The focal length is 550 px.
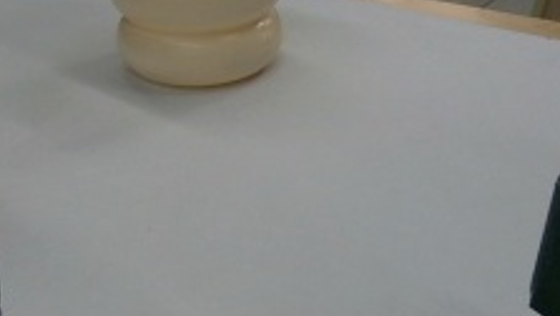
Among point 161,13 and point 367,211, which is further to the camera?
point 161,13

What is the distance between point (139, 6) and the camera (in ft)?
0.99

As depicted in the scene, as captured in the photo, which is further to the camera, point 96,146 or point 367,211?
point 96,146

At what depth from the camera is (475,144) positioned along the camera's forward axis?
0.28 metres

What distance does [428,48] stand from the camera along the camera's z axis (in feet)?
1.25

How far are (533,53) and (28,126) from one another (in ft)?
1.03

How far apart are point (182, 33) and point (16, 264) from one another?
0.16 m

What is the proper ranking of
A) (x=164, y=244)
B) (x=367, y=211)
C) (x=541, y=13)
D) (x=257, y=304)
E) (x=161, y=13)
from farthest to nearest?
(x=541, y=13) → (x=161, y=13) → (x=367, y=211) → (x=164, y=244) → (x=257, y=304)

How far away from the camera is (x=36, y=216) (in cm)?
22.0

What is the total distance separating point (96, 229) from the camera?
21.5 cm

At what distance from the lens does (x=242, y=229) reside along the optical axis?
21.8 cm

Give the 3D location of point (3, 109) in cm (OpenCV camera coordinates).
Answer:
(-15.9, -2.8, 30.2)

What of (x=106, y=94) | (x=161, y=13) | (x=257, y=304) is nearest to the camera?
(x=257, y=304)

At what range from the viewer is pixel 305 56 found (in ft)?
1.21

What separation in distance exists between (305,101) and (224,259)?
0.14 meters

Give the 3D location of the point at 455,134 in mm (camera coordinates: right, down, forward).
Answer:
(87, -11, 286)

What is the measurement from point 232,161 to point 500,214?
11.8 centimetres

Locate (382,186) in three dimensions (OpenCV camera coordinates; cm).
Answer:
(4.4, 1.3, 24.5)

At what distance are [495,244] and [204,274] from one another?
11.1 centimetres

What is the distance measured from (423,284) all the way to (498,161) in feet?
0.31

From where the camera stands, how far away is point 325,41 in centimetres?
39.1

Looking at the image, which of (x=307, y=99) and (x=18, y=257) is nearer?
(x=18, y=257)

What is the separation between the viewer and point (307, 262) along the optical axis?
0.20 metres
